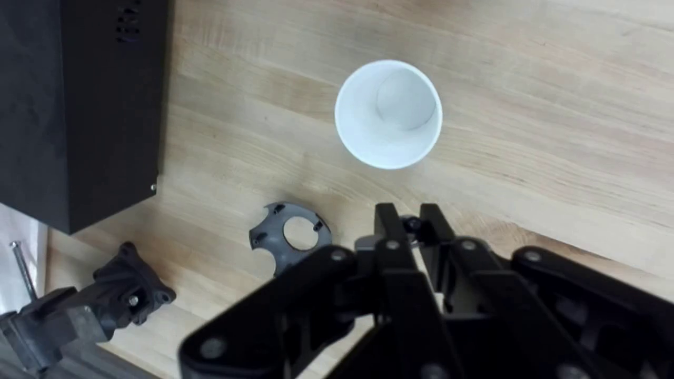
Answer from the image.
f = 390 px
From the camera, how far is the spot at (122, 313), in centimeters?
around 55.0 centimetres

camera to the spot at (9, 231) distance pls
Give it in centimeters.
around 66.2 centimetres

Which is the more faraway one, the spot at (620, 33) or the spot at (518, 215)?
the spot at (518, 215)

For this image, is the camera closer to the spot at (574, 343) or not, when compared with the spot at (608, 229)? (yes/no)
yes

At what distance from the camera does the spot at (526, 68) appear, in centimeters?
around 36.5 centimetres

